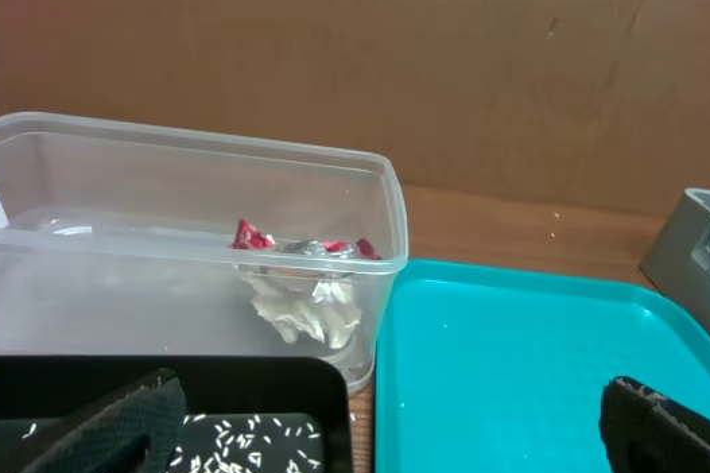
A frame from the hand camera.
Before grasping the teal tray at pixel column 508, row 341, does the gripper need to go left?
No

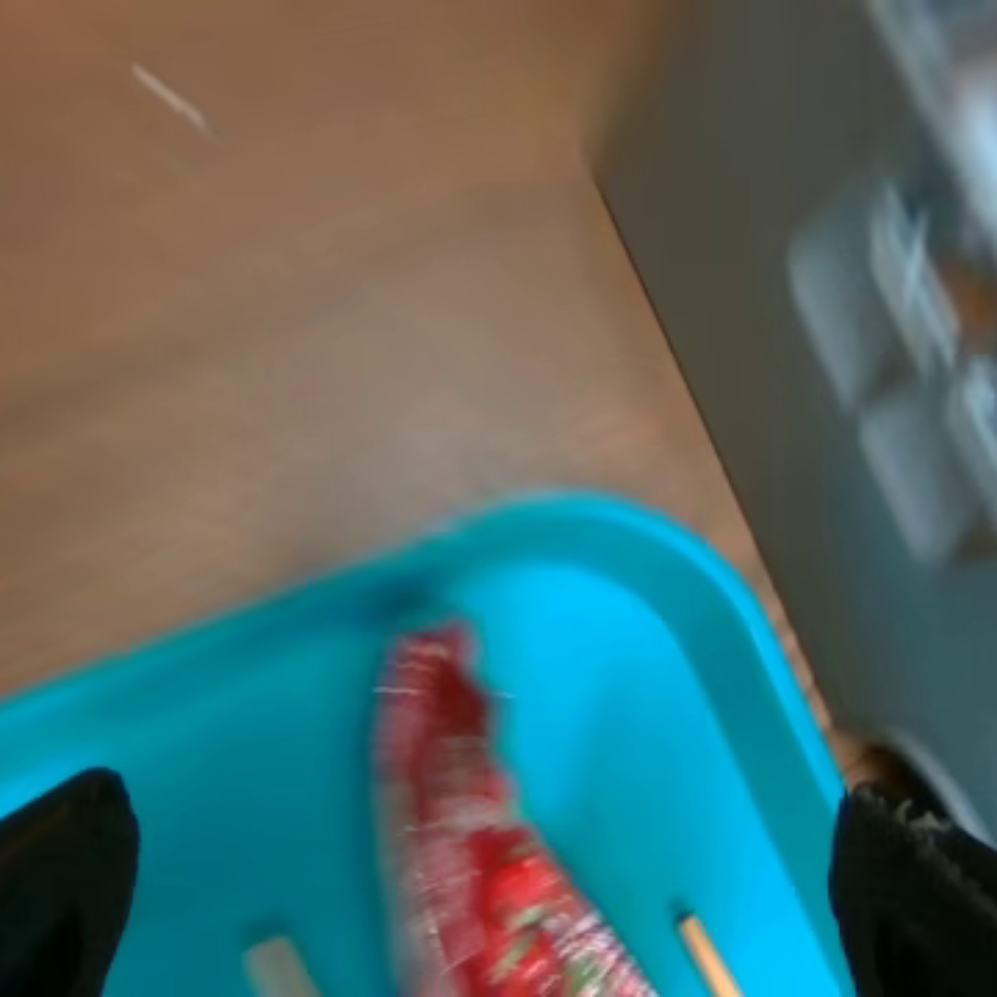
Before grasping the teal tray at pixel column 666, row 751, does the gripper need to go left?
No

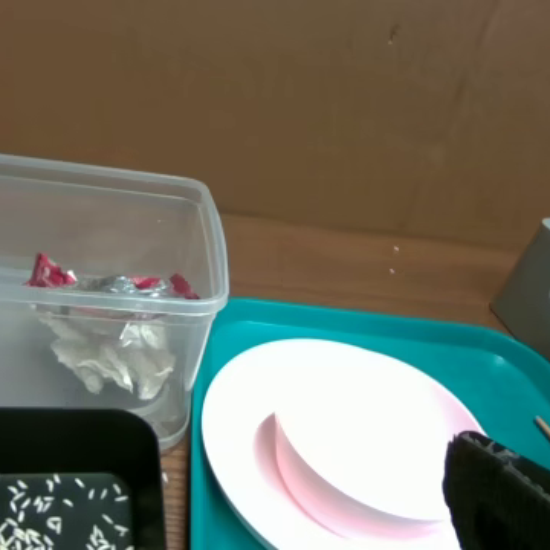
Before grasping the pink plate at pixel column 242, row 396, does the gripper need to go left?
No

